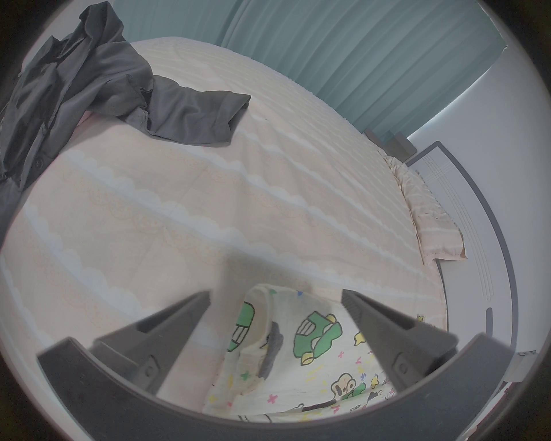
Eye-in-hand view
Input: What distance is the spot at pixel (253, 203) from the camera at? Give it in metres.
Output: ~0.151 m
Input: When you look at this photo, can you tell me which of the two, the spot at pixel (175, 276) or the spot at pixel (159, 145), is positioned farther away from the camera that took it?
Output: the spot at pixel (159, 145)
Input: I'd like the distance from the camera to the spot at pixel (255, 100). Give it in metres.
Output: ~0.272 m
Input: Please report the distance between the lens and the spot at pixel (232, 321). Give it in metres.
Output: ~0.094 m
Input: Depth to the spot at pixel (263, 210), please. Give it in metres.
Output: ~0.153 m
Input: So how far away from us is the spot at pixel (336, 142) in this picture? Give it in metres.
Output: ~0.395 m
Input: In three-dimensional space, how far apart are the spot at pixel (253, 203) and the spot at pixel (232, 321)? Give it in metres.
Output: ~0.108 m
